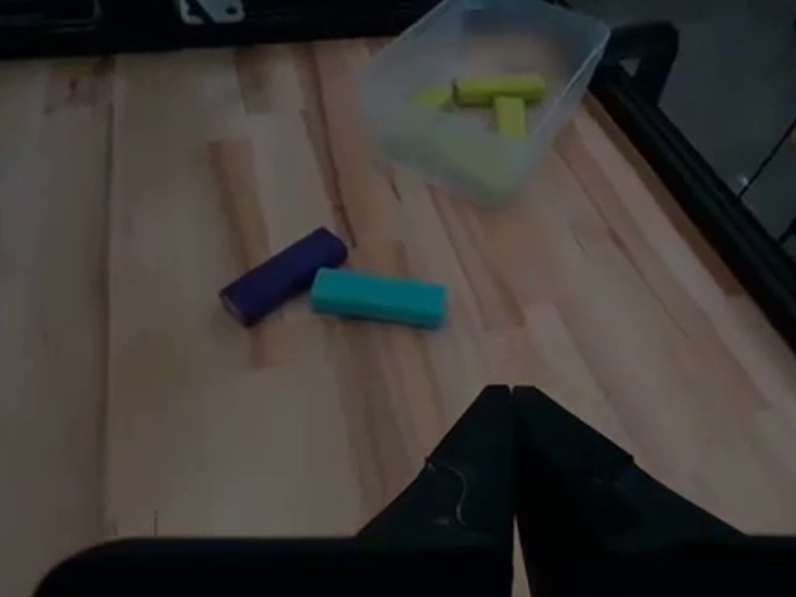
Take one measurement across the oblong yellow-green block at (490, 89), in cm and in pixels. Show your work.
True size ≈ 7.6 cm
Endpoints: (454, 91), (545, 88)
Apparent size = √((545 - 454)² + (91 - 88)²) = 91 px
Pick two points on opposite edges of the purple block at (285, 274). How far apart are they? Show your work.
True size ≈ 7.7 cm
Endpoints: (230, 310), (341, 240)
Apparent size = √((341 - 230)² + (310 - 240)²) = 131 px
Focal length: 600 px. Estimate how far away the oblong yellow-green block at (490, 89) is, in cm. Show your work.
Depth = focal length · true size / apparent size = 600 · 7.6 / 91 = 50.1 cm
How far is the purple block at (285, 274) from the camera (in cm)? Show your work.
Depth = focal length · true size / apparent size = 600 · 7.7 / 131 = 35.3 cm
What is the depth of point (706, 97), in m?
2.135
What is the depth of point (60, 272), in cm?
34.6
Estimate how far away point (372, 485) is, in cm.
28.8
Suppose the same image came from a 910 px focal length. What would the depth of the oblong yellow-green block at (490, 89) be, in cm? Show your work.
Depth = focal length · true size / apparent size = 910 · 7.6 / 91 = 76.0 cm
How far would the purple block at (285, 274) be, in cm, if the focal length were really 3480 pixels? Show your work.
Depth = focal length · true size / apparent size = 3480 · 7.7 / 131 = 204.5 cm
